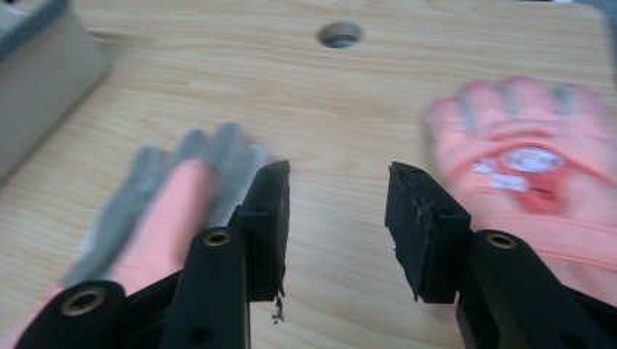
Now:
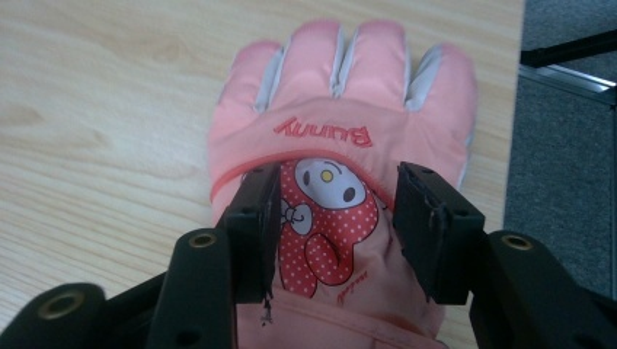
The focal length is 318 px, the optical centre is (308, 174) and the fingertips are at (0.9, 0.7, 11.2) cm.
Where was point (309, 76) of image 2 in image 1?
[491, 111]
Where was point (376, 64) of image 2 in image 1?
[533, 100]
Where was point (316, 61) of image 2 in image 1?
[491, 104]
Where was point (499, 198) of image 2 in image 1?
out of view
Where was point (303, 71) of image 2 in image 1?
[486, 110]
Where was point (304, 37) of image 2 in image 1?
[474, 91]
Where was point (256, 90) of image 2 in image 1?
[459, 123]
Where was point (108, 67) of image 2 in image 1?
[343, 124]
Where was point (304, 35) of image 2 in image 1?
[473, 90]
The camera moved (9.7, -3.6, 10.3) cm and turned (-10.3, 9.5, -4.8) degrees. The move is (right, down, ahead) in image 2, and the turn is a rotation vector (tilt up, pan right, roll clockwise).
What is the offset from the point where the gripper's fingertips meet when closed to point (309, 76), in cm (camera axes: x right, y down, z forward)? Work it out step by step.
Same point in image 1: (491, 111)
Lens distortion: small
With the camera's turn undone = (491, 111) rotated by (10.3, -9.5, 4.8) degrees = (440, 70)
Disparity in x = 440 − 309 = 131 px
Pixels from centre = 440 − 308 = 132 px
Depth = (focal length × move right − pixels from centre × move ahead) / disparity = (318 × 9.7 − 132 × 10.3) / 131 = (3084.6 − 1359.6) / 131 = 1725 / 131 = 13.2 cm
Right of the camera = (x − centre x) × depth / focal length = (309 − 308) × 13.2 / 318 = 0.0 cm
Down from the camera = (y − centre y) × depth / focal length = (76 − 174) × 13.2 / 318 = -4.1 cm
From the fingertips = (right, down, depth) − fingertips = (0.0, -4.1, 13.2) − (0.9, 0.7, 11.2) = (-0.9, -4.8, 2.0) cm
Would closing now pinch that exact spot? no
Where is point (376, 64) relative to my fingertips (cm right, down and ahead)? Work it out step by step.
Same point in image 1: (533, 100)
Lens distortion: small
With the camera's turn undone = (533, 100) rotated by (10.3, -9.5, 4.8) degrees = (478, 64)
Disparity in x = 478 − 376 = 102 px
Pixels from centre = 478 − 308 = 170 px
Depth = (focal length × move right − pixels from centre × move ahead) / disparity = (318 × 9.7 − 170 × 10.3) / 102 = (3084.6 − 1751) / 102 = 1333.6 / 102 = 13.1 cm
Right of the camera = (x − centre x) × depth / focal length = (376 − 308) × 13.1 / 318 = 2.8 cm
Down from the camera = (y − centre y) × depth / focal length = (64 − 174) × 13.1 / 318 = -4.5 cm
From the fingertips = (right, down, depth) − fingertips = (2.8, -4.5, 13.1) − (0.9, 0.7, 11.2) = (1.9, -5.2, 1.9) cm
Would closing now pinch that exact spot? no
